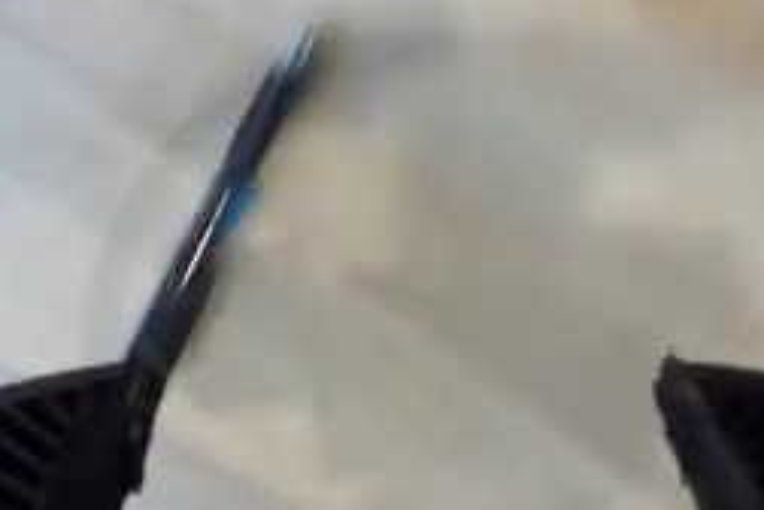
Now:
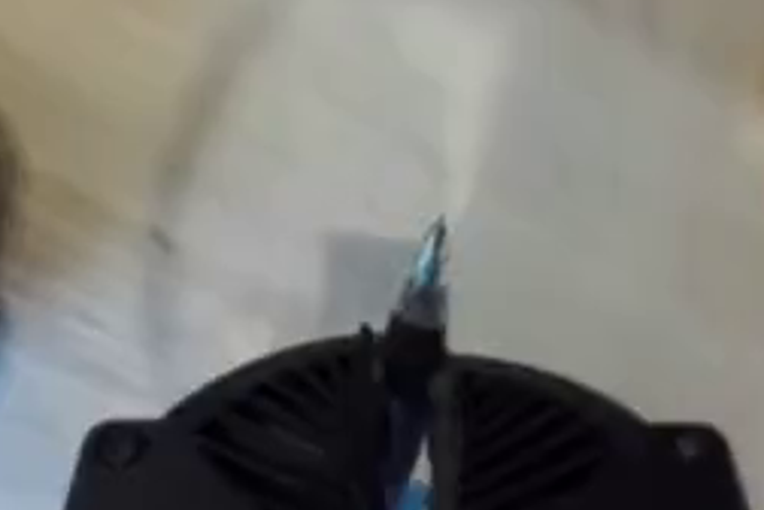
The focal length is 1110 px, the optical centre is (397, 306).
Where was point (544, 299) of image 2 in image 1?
[378, 42]
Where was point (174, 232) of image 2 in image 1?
out of view
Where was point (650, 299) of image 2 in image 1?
[458, 58]
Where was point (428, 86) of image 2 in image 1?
out of view
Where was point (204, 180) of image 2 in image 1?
out of view
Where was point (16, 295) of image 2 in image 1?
out of view
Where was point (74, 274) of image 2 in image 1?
out of view
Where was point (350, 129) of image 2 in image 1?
out of view
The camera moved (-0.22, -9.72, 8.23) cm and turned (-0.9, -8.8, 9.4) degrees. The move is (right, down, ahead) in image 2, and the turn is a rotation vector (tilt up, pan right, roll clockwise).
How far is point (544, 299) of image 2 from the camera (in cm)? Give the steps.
Same point in image 1: (378, 42)
Lens distortion: small
Corrected for the turn = (378, 42) rotated by (0.9, 8.8, -9.4) degrees = (504, 15)
Shift in y = 15 − 299 = -284 px
Pixels from centre = 15 − 306 = -291 px
Depth = (focal length × move down − pixels from centre × move ahead) ÷ shift = (1110 × (-9.72) − (-291) × 8.23) ÷ (-284) = (-10789.2 − (-2394.93)) ÷ (-284) = -8394.27 ÷ (-284) = 29.6 cm
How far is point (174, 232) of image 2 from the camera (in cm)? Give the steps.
Same point in image 1: out of view, so can't triangulate
Depth by eye ≈ 28.6 cm
